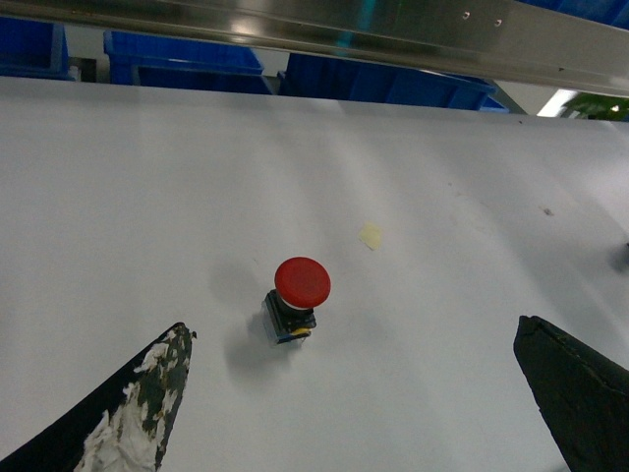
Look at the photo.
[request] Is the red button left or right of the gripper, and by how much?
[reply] left 0.022 m
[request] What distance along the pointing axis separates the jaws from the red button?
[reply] 0.140 m
